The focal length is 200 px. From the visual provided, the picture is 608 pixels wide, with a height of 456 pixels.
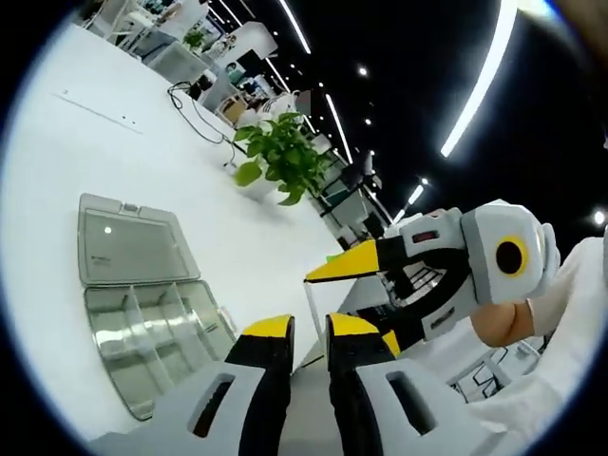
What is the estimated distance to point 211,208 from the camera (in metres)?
0.415

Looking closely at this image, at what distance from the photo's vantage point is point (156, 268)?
0.599ft

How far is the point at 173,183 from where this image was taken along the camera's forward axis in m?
0.333

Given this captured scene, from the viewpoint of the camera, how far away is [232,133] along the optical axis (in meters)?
1.006

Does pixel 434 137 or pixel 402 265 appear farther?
pixel 434 137

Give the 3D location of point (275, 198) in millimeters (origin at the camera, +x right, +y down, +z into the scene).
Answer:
(-158, -140, 958)

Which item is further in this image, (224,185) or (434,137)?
(434,137)

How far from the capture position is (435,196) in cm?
373.2

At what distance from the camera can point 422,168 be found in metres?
3.632

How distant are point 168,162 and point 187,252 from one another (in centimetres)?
25.7

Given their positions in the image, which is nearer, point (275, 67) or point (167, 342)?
point (167, 342)

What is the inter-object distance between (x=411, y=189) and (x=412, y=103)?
90.91 inches

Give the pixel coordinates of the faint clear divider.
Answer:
(314,309)

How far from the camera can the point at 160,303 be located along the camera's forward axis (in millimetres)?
178

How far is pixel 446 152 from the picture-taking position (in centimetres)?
226.0

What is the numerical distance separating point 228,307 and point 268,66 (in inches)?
222.91

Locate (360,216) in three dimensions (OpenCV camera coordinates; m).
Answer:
(1.470, -0.307, 5.539)

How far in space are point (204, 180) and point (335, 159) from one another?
16.992 ft
